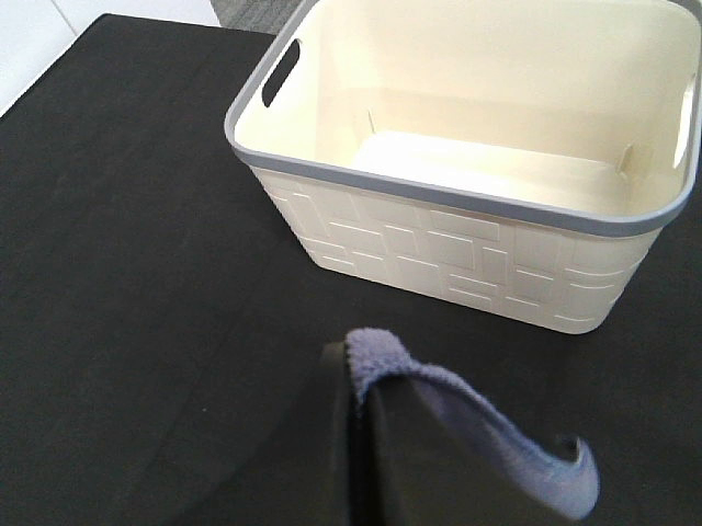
[INFO] shallower of the spot at (414, 306) and the spot at (513, 201): the spot at (513, 201)
[INFO] the spot at (178, 411) ↔ the spot at (63, 427) distance: 12.8 centimetres
[INFO] shallower of the spot at (63, 427) and the spot at (378, 182): the spot at (378, 182)
